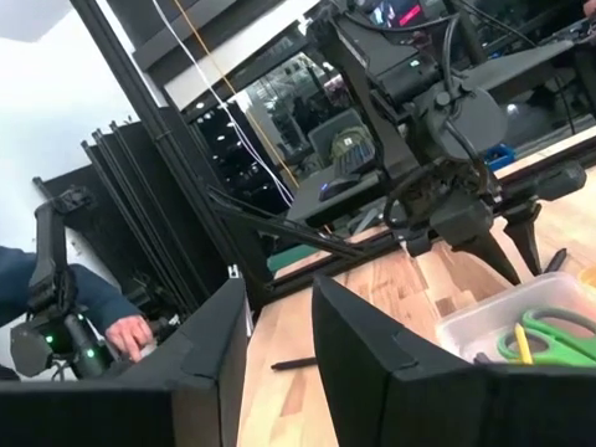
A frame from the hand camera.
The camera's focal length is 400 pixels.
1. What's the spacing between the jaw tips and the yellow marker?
34.3 cm.
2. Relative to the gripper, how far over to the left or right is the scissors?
Right by 26.5 cm.
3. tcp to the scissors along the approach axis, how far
17.8 cm.
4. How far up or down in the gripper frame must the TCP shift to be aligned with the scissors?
Down by 15.8 cm.
